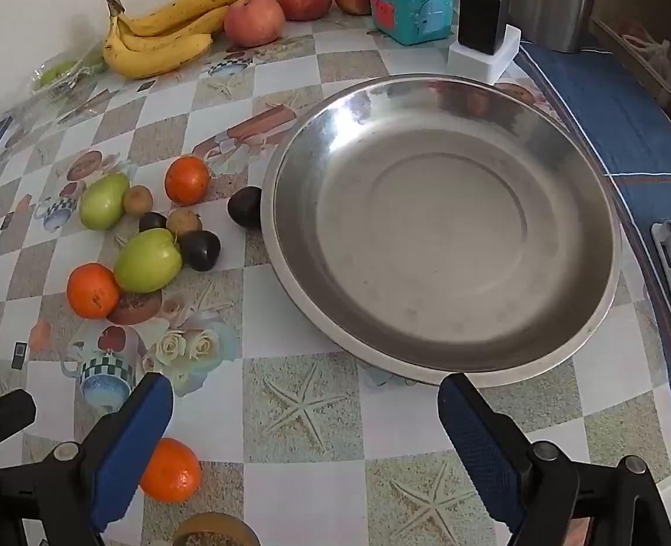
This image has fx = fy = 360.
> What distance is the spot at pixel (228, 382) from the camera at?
approximately 0.198 m
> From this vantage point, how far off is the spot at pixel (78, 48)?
approximately 0.400 m
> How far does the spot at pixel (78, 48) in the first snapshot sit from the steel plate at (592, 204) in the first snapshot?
approximately 0.715 m
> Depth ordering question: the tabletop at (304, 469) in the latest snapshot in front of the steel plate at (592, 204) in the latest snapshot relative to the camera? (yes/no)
yes
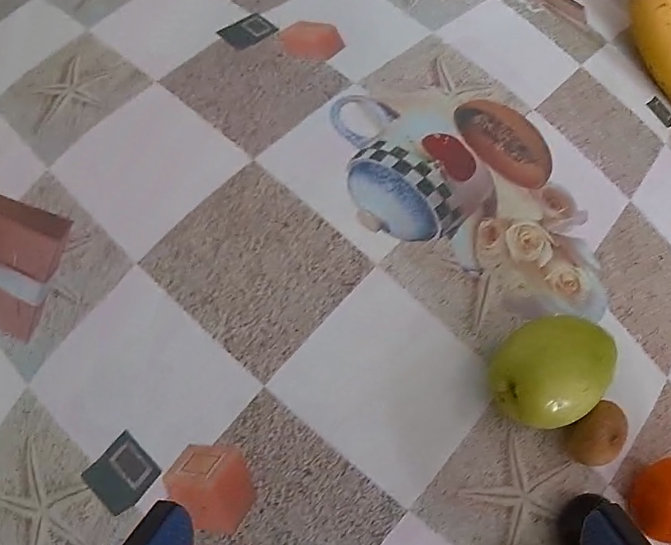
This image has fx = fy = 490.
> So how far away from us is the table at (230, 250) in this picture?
approximately 0.179 m
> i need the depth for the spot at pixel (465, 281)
approximately 0.189 m
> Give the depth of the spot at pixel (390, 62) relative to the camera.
approximately 0.223 m
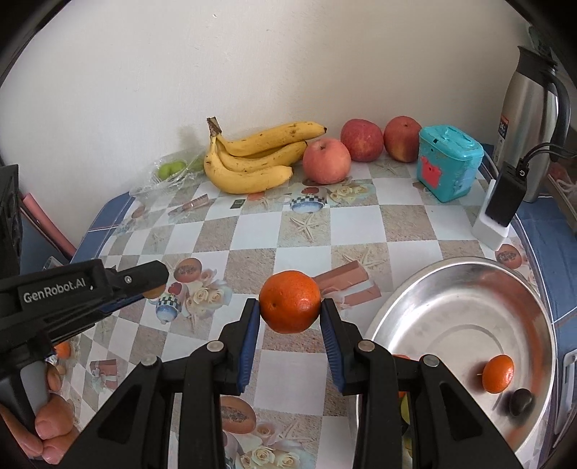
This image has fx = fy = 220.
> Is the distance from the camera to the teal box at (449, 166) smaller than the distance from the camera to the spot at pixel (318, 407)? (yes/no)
no
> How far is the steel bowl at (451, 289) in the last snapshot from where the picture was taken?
approximately 0.177 m
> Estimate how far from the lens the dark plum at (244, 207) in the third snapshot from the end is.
approximately 0.227 m
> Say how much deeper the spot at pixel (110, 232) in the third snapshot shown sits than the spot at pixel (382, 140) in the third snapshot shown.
approximately 0.144 m
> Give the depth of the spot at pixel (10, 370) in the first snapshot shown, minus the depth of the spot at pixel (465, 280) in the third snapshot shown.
0.040 m
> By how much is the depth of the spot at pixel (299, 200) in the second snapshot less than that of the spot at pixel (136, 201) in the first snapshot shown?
0.056 m
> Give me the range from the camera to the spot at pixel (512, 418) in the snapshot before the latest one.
approximately 0.156 m
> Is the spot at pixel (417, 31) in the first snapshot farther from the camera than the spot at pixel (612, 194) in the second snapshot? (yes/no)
yes
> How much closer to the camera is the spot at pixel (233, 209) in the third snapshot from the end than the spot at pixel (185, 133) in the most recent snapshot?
0.191 m
